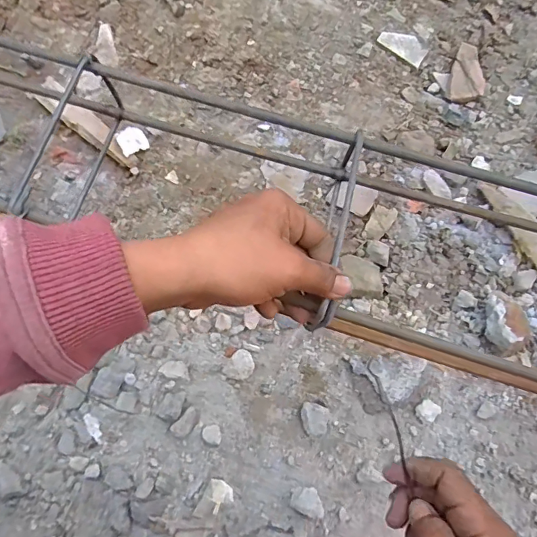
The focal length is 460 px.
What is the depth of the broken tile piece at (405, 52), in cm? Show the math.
Opposite edges: (382, 32), (423, 59)
Real size ≈ 7.3 cm
Size in the image = sqrt((423 - 382)^2 + (59 - 32)^2) = 49 px
Depth = focal length * real size / size in the image = 460 * 7.3 / 49 = 68.5 cm
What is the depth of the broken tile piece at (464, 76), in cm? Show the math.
Opposite edges: (473, 45), (462, 103)
Real size ≈ 8.5 cm
Size in the image = sqrt((473 - 462)^2 + (103 - 45)^2) = 59 px
Depth = focal length * real size / size in the image = 460 * 8.5 / 59 = 66.3 cm
